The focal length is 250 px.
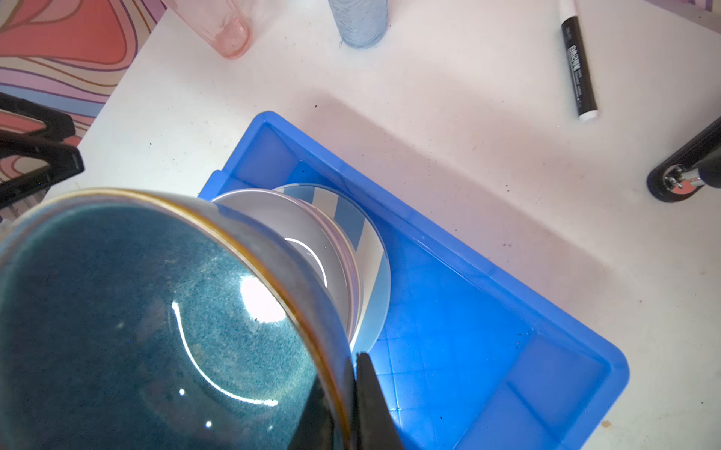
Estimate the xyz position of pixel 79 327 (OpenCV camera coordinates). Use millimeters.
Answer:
(-113, 41, 107)

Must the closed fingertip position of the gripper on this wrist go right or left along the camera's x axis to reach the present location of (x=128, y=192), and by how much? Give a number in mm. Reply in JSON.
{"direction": "left", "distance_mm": 62}

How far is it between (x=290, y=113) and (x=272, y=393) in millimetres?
325

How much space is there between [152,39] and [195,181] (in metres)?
0.26

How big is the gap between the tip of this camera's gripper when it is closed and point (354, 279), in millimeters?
86

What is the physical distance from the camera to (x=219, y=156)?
14.82 inches

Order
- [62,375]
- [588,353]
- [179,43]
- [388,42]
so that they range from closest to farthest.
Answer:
[62,375] → [588,353] → [388,42] → [179,43]

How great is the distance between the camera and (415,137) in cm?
31.9

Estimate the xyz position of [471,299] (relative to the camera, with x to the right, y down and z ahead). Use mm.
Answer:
(141, 80, 281)

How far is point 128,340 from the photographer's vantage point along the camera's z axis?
0.12m

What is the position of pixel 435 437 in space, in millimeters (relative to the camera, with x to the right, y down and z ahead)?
(98, 219, 275)

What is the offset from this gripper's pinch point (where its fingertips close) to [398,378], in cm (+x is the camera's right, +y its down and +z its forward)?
(6.2, 11.6, 19.5)

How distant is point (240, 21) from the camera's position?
39.2 cm

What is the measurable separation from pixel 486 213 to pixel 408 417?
23.5cm

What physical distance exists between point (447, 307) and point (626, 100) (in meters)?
0.29

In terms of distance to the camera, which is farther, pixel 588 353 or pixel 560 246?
pixel 560 246

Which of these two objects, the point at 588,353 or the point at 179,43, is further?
the point at 179,43

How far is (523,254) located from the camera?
11.04 inches

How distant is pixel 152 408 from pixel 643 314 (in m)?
0.41

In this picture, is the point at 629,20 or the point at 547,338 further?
the point at 629,20

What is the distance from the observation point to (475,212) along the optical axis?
0.29m

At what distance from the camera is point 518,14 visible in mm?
308

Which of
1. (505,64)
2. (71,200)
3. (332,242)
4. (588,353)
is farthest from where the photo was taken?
(505,64)

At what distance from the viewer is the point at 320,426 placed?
0.200 ft

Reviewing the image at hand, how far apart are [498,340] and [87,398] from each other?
0.33 metres

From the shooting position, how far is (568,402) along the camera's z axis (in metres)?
0.19

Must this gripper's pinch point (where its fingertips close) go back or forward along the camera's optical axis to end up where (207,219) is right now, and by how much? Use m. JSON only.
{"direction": "back", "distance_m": 0.025}
